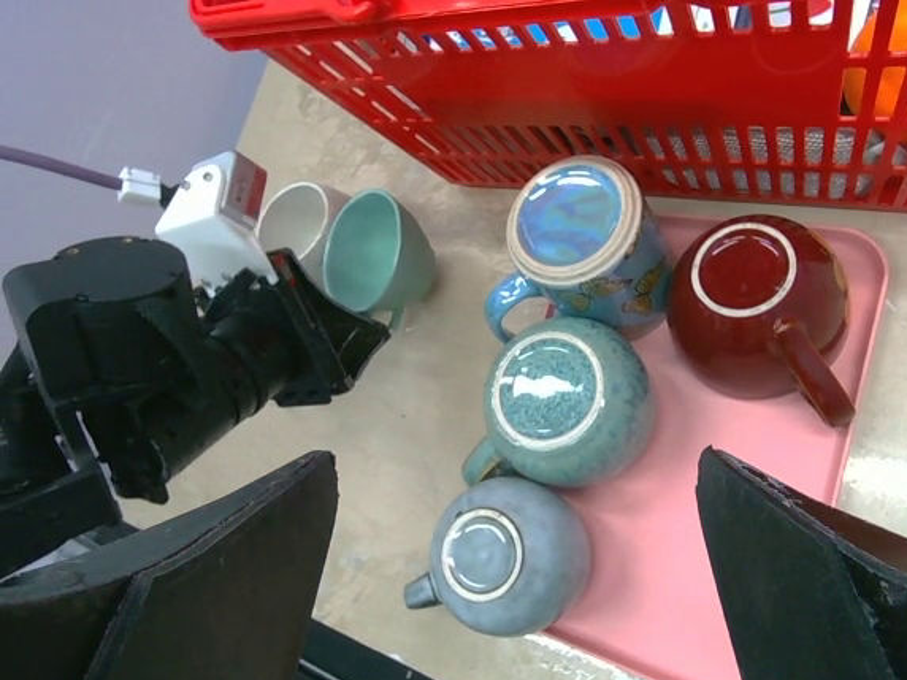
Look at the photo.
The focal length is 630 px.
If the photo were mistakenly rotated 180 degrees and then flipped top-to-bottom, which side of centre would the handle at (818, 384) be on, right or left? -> Left
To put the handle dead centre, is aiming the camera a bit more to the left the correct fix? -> No
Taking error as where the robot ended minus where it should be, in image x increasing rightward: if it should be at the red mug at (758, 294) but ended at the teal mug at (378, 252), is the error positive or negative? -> Negative
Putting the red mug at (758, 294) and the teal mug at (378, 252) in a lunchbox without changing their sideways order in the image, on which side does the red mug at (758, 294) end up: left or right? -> Right
